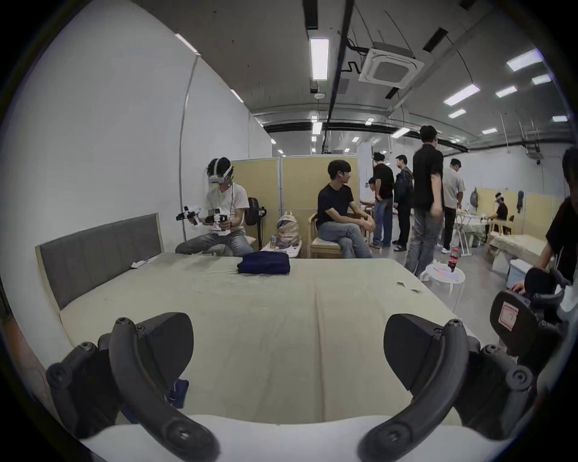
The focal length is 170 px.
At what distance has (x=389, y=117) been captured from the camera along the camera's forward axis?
5.519 meters

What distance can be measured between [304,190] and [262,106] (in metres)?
6.806

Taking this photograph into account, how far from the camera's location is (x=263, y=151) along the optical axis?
489.6 cm

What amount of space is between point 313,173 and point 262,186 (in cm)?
67.1

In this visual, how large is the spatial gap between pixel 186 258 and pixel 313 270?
1005 millimetres

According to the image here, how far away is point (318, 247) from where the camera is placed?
1.656m

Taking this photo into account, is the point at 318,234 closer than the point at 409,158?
Yes

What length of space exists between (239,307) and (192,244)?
1.035m

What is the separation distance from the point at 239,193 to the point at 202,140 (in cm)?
123.2

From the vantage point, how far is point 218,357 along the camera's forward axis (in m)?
0.394

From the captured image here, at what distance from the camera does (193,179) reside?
6.162ft

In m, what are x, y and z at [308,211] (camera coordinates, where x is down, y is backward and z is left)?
(-0.255, -2.153, -0.242)

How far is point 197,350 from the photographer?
1.330ft

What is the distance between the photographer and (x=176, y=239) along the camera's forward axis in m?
1.626

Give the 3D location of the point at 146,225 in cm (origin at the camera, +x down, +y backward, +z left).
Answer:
(-5.9, -114.8, 124.1)

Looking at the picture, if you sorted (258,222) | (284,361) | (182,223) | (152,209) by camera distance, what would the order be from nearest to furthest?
(284,361) < (152,209) < (182,223) < (258,222)

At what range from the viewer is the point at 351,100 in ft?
18.997

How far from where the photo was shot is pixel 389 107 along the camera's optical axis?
551.0 centimetres

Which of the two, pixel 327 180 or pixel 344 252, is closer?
pixel 344 252

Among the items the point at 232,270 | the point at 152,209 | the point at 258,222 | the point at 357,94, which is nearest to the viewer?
the point at 232,270

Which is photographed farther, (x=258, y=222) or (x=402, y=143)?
(x=402, y=143)

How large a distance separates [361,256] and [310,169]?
1.237 metres

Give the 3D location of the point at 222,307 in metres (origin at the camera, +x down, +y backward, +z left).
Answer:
(0.322, -0.645, 0.280)
